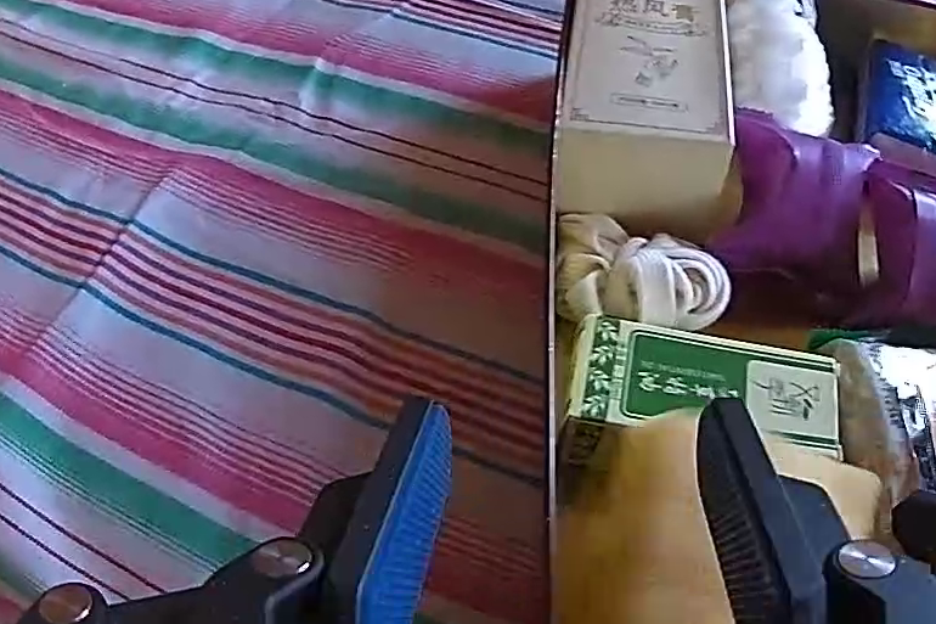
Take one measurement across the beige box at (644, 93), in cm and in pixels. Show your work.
Real span ≈ 5.2 cm
Edges: (560, 87), (731, 101)
Span in the image = √((731 - 560)² + (101 - 87)²) = 172 px
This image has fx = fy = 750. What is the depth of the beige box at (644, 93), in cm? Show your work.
Depth = focal length × real span / span in the image = 750 × 5.2 / 172 = 22.7 cm
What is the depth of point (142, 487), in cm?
17.8
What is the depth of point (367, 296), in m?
0.231
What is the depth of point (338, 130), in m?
0.279
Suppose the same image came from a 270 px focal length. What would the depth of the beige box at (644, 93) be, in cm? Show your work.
Depth = focal length × real span / span in the image = 270 × 5.2 / 172 = 8.2 cm
